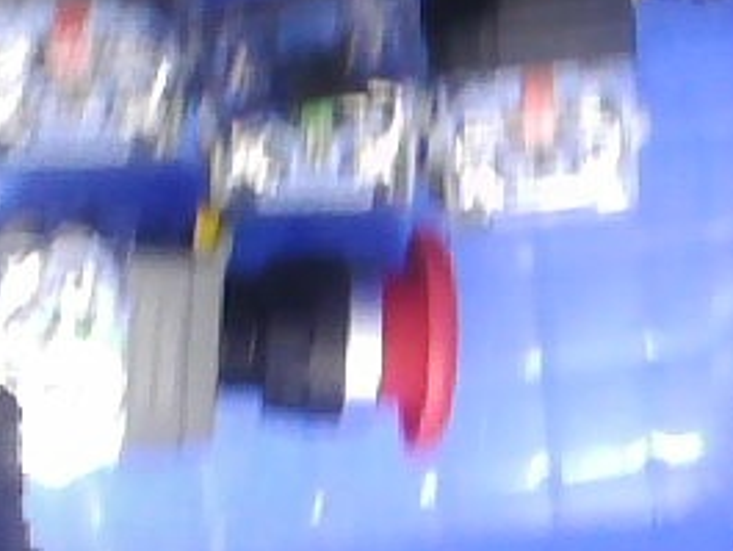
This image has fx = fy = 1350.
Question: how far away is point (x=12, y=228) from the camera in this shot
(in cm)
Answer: 22.0 centimeters

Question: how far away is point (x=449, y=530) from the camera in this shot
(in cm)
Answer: 26.7 centimeters

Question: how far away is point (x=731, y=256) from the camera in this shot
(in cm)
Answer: 26.3 centimeters

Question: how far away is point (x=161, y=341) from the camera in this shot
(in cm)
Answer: 21.6 centimeters

